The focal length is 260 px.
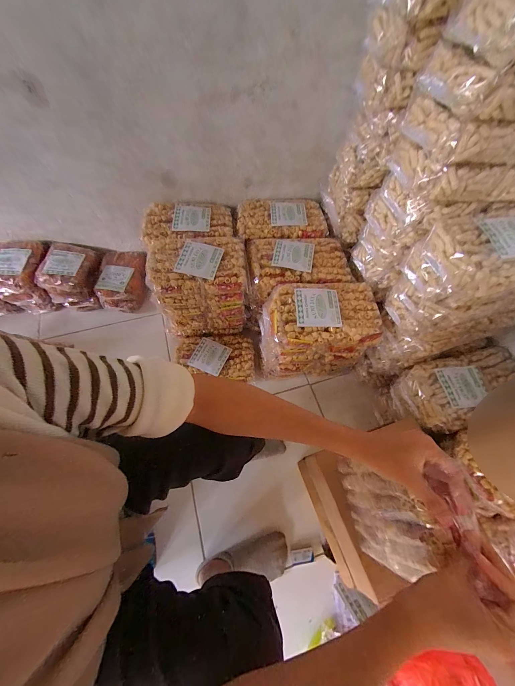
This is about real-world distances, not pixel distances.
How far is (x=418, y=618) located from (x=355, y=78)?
86.7 cm

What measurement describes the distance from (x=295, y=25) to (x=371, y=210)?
364 millimetres

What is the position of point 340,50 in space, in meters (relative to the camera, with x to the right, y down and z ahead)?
(0.174, -0.613, 0.555)

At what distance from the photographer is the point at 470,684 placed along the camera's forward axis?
47.8 cm

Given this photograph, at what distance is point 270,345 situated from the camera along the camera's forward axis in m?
0.645

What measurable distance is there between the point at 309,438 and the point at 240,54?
2.799 ft

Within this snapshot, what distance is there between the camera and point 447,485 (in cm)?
28.8

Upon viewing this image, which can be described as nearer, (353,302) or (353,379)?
(353,302)

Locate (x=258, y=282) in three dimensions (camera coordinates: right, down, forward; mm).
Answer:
(2, -152, 665)

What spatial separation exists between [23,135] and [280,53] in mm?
621

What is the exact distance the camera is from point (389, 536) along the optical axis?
14.55 inches

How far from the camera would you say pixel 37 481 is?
0.159 metres

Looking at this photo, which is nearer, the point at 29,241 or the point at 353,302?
the point at 353,302

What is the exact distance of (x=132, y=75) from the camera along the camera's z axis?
55.1 cm

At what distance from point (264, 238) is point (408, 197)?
1.143ft

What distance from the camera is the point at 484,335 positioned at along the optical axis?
630mm

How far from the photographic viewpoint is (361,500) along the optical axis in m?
0.447

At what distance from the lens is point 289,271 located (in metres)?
0.670

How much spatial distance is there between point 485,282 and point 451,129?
24.4cm

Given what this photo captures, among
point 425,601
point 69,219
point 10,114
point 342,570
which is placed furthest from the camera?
point 69,219

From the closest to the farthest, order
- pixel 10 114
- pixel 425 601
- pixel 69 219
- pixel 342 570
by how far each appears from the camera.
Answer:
pixel 425 601
pixel 342 570
pixel 10 114
pixel 69 219

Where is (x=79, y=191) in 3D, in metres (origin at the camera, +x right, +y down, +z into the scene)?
(-0.505, -0.430, 0.752)

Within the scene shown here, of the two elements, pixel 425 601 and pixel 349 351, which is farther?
pixel 349 351
